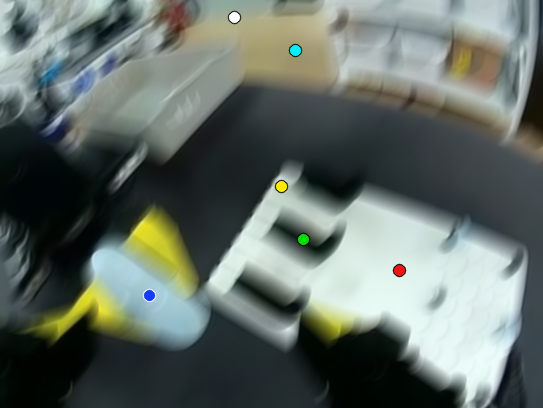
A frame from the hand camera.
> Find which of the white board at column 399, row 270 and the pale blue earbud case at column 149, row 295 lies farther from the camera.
the white board
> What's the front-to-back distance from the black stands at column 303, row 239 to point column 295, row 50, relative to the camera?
~190.1 centimetres
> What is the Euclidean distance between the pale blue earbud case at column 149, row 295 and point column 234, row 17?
~402.4 centimetres
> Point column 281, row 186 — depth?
~30.1 centimetres
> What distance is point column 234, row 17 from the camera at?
~317.1 centimetres
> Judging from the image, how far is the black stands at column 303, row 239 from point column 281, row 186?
~8.2 centimetres
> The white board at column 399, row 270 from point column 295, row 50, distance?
~235.3 centimetres
